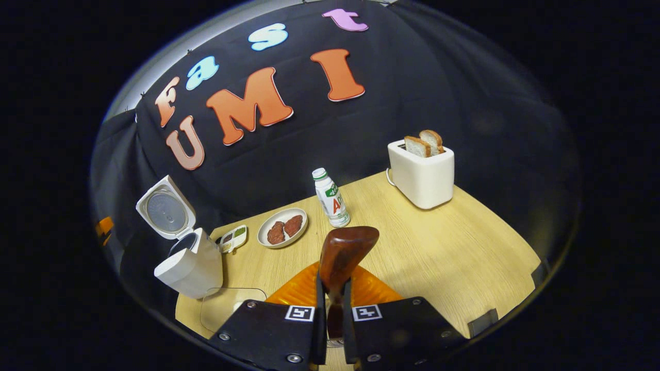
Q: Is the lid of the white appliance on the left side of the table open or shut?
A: The lid is open.
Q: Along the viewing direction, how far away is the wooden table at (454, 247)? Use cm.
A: 25.6
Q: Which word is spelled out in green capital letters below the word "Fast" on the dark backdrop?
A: The word is "UMI", but its letters are orange and pinkish tones rather than green.
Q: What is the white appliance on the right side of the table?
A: It is a toaster.
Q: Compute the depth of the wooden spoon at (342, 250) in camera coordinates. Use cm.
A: 8.1
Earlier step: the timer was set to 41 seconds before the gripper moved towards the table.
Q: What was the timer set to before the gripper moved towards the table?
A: The timer was set to 41 seconds.
